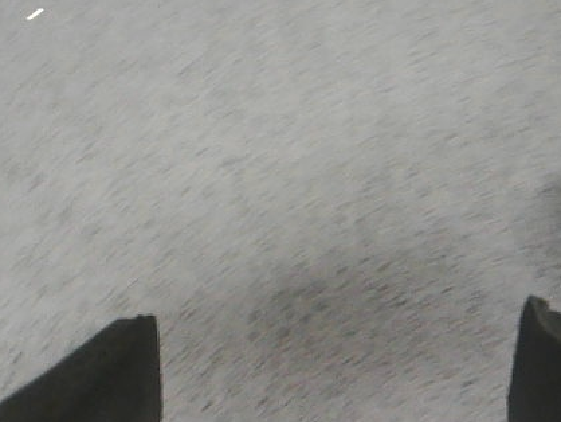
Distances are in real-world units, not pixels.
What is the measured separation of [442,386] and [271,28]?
0.737 ft

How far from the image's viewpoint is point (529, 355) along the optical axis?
106mm

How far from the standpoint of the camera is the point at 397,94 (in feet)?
1.22

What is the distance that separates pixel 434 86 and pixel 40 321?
249 millimetres

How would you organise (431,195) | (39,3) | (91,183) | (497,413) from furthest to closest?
(39,3) → (91,183) → (431,195) → (497,413)

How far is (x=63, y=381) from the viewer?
3.55 inches

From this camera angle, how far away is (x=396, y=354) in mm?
332

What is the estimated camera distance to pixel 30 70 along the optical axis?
402mm

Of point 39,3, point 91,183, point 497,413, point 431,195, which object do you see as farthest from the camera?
point 39,3

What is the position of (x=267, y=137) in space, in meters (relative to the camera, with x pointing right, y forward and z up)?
(-0.007, 0.373, 0.041)

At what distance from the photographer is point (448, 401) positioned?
0.32 metres

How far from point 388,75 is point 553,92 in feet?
0.31

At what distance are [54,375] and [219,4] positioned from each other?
34.3 cm

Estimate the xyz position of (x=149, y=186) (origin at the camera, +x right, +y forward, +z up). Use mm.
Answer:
(-72, 373, 14)

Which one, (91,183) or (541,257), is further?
(91,183)

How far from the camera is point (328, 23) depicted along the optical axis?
0.39 meters

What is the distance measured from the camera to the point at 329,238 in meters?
0.35

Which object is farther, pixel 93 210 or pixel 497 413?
pixel 93 210

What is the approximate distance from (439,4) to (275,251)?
17.7cm

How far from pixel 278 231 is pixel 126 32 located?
6.12 inches

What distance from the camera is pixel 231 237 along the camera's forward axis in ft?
1.18

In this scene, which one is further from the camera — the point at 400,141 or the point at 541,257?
the point at 400,141

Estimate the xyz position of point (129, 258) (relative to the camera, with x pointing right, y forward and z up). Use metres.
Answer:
(-0.081, 0.362, -0.026)
